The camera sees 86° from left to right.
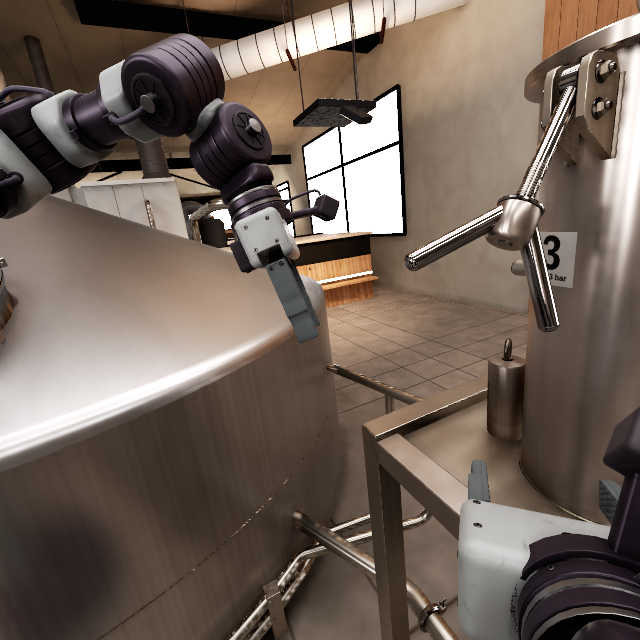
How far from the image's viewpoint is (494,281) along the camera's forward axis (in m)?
4.021

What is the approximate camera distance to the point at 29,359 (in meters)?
0.756

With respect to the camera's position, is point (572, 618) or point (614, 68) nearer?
point (572, 618)

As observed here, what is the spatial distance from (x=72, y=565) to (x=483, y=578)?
0.859m

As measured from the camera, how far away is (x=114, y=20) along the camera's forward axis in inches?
144.89

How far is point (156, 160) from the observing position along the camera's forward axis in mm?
4265

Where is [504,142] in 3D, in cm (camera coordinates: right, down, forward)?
(193.3, -186.0, 354.8)

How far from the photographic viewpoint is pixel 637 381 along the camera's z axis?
293 mm

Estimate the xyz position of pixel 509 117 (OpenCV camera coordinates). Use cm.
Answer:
(192.8, -206.1, 344.6)

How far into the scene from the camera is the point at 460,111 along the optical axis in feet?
12.891

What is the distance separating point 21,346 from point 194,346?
375mm

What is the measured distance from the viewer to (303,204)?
8.367 metres

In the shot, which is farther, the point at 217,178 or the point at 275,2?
the point at 275,2

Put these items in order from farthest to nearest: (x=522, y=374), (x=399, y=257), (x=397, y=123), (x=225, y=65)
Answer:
(x=399, y=257) → (x=397, y=123) → (x=225, y=65) → (x=522, y=374)

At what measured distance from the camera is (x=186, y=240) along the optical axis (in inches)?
66.16

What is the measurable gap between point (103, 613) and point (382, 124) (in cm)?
587.6

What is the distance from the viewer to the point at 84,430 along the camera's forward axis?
0.659 meters

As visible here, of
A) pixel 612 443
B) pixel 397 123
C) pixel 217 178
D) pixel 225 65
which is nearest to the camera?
pixel 612 443

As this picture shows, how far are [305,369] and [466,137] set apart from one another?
396.1 centimetres

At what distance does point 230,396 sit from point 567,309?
0.775 m

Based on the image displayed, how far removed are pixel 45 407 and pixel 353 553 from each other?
0.894m

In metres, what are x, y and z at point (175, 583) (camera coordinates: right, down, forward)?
(-0.354, 0.645, 0.829)

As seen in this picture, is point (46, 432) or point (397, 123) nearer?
point (46, 432)
